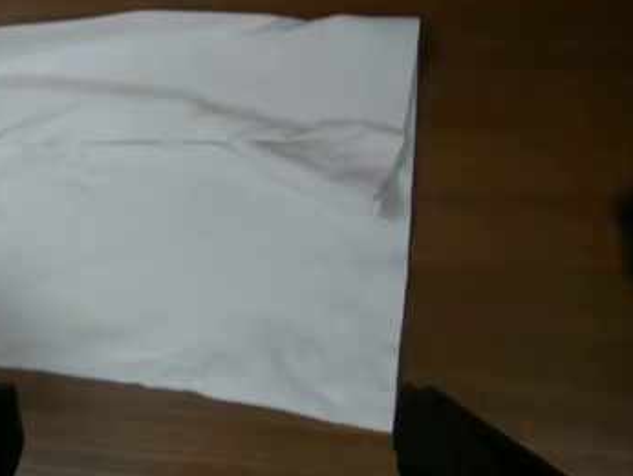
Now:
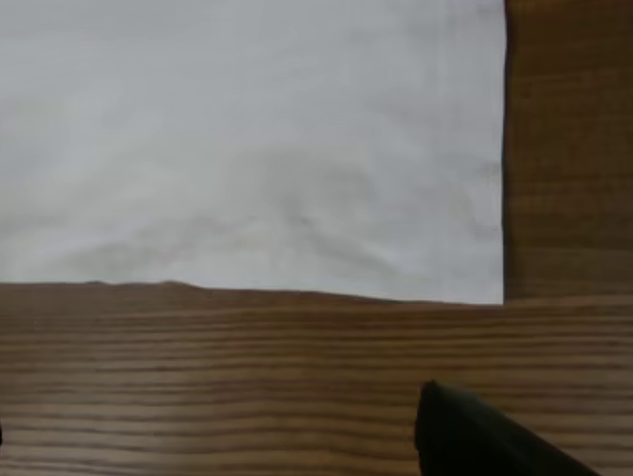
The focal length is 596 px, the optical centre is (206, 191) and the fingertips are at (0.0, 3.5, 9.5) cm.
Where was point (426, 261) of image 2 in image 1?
[350, 399]
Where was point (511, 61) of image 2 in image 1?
[409, 290]
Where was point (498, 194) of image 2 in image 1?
[395, 364]
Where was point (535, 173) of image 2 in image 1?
[415, 357]
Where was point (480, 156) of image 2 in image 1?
[387, 341]
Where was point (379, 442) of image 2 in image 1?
out of view
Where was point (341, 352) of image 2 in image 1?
[292, 453]
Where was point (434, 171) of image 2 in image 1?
[359, 345]
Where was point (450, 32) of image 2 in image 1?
[376, 268]
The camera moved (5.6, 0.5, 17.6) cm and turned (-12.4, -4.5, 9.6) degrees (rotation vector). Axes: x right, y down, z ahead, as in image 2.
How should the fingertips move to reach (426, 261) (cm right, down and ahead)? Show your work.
Match in image 1: (350, 399)
Lens distortion: small, but there's too little parallax to triangulate reliably
Depth by eye ≈ 25.8 cm
Right of the camera = (x − centre x) × depth ÷ focal length = (426 − 206) × 25.8 ÷ 596 = 9.5 cm
Down from the camera = (y − centre y) × depth ÷ focal length = (261 − 191) × 25.8 ÷ 596 = 3.0 cm
Offset = (right, down, depth) − fingertips = (9.5, 3.0, 25.8) − (0.0, 3.5, 9.5) = (9.5, -0.5, 16.3) cm
Between the fingers? no
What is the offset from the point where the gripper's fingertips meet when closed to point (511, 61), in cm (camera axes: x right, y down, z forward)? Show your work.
Match in image 1: (409, 290)
Lens distortion: small
With the camera's turn undone = (409, 290) rotated by (12.4, 4.5, -9.6) degrees = (465, 122)
Parallax in y = 122 − 61 = 61 px
Pixels from centre = 122 − 191 = -69 px
Depth = (focal length × move down − pixels from centre × move ahead) ÷ parallax = (596 × 0.5 − (-69) × 17.6) ÷ 61 = (298 − (-1214.4)) ÷ 61 = 1512.4 ÷ 61 = 24.8 cm
Right of the camera = (x − centre x) × depth ÷ focal length = (511 − 206) × 24.8 ÷ 596 = 12.7 cm
Down from the camera = (y − centre y) × depth ÷ focal length = (61 − 191) × 24.8 ÷ 596 = -5.4 cm
Offset = (right, down, depth) − fingertips = (12.7, -5.4, 24.8) − (0.0, 3.5, 9.5) = (12.7, -8.9, 15.3) cm
Between the fingers? no
